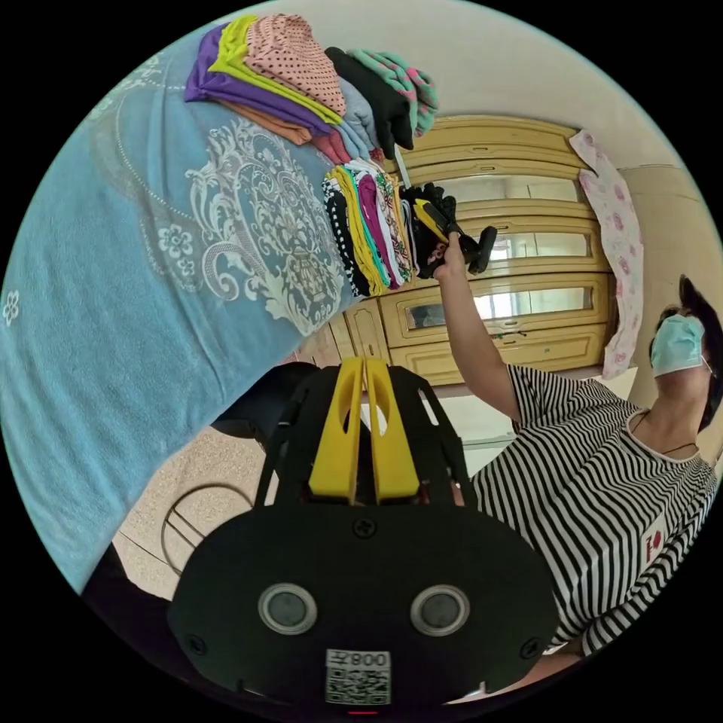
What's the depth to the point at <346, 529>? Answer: Seen from the camera, the point at <346, 529> lies at a depth of 4.6 cm.
